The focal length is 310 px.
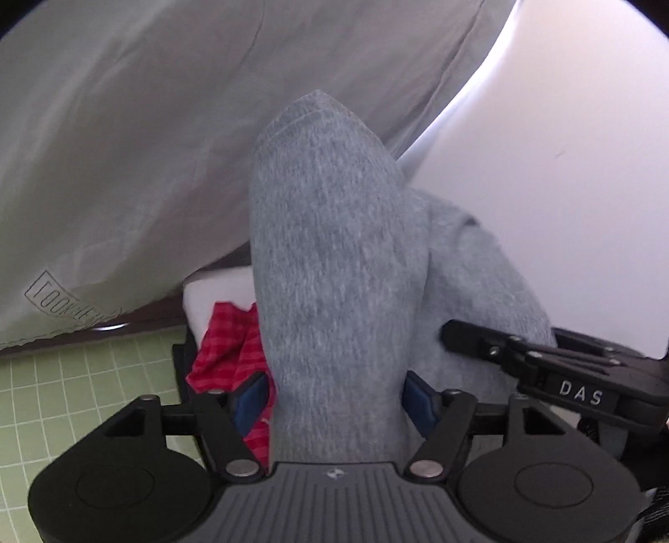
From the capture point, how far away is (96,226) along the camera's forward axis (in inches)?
7.51

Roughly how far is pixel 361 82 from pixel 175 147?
172 millimetres

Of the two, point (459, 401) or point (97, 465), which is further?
point (459, 401)

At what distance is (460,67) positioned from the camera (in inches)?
10.24

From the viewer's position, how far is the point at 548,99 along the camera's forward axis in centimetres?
25.7

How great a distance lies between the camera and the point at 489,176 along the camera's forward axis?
338 mm

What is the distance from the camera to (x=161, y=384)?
31.5cm

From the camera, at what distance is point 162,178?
0.20 metres

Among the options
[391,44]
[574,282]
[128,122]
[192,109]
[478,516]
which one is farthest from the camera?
[574,282]

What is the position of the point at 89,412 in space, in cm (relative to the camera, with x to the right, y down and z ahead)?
(-26.0, 11.0, 24.0)

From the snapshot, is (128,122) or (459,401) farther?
(128,122)

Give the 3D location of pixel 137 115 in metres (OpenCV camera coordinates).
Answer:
(-0.136, -0.131, 0.152)

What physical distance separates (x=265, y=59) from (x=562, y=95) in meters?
0.35

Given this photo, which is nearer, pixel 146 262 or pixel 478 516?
pixel 478 516

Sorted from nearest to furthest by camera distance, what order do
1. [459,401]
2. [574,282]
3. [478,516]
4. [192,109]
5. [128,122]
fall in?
[478,516] < [459,401] < [128,122] < [192,109] < [574,282]

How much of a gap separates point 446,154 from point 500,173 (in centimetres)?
8.0

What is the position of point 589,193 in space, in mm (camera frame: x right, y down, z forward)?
(289, -130, 253)

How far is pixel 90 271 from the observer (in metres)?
0.21

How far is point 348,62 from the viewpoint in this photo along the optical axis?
210 millimetres

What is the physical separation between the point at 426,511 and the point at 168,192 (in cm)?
25.8

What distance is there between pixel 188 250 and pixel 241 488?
264 millimetres

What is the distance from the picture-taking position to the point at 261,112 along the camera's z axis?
0.21 m

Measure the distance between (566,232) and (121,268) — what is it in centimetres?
46.3
